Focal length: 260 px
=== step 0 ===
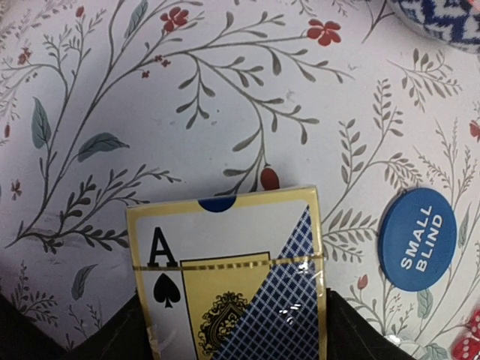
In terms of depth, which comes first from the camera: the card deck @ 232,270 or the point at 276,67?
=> The card deck @ 232,270.
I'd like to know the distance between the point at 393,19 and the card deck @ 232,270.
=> approx 153 millimeters
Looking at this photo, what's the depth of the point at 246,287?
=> 77 millimeters from the camera.
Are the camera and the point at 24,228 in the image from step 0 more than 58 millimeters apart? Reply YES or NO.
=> YES
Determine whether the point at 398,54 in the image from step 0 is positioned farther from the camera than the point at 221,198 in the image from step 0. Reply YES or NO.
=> YES
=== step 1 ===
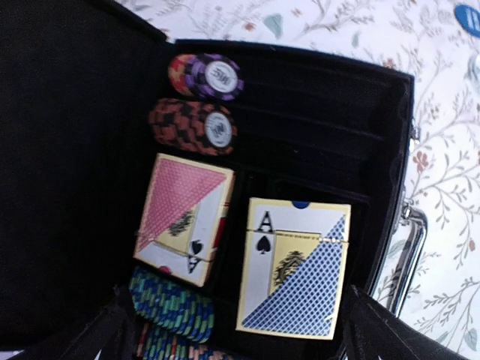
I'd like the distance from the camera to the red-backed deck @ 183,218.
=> About 187 millimeters.
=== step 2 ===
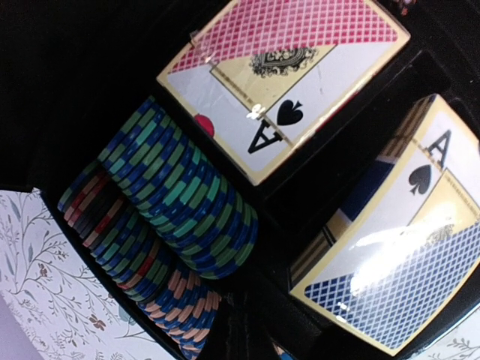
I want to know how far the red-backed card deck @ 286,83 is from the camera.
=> I'd say 91 millimeters.
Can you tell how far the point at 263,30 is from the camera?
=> I'd estimate 90 millimeters.
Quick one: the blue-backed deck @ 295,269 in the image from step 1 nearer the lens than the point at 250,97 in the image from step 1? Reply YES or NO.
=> YES
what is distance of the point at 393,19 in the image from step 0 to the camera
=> I'd estimate 109 millimeters.
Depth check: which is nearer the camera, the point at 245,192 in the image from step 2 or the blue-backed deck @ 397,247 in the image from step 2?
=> The blue-backed deck @ 397,247 in the image from step 2, it seems.
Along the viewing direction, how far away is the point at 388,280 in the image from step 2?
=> The depth is 77 millimeters.
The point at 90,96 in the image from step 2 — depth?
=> The camera is 102 millimeters from the point at 90,96 in the image from step 2.
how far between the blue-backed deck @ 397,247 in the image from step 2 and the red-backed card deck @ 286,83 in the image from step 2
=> Around 73 millimeters.
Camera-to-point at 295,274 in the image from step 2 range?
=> Maybe 92 millimeters.
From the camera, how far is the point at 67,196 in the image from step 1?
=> Looks like 168 millimeters.
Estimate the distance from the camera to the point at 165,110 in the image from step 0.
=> The depth is 105 millimeters.
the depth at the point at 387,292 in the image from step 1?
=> Estimated at 167 millimeters.
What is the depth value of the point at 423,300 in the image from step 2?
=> It's about 75 millimeters away.
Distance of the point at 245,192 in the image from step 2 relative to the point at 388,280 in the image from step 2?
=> Close to 67 millimeters.
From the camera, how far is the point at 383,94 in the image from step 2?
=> About 90 millimeters.
